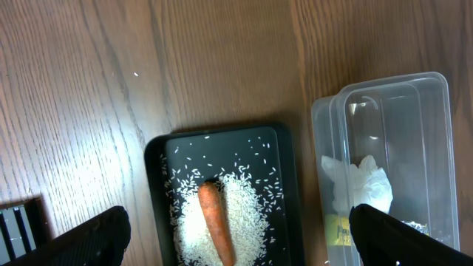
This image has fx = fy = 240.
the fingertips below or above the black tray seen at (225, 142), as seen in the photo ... Below.
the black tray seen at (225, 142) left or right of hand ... Left.
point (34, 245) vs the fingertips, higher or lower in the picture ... Lower.
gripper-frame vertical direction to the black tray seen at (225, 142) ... Down.
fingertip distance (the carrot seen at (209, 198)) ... 232mm.
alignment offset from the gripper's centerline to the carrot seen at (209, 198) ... Left 37mm and down 145mm.
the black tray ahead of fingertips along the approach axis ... 227mm.
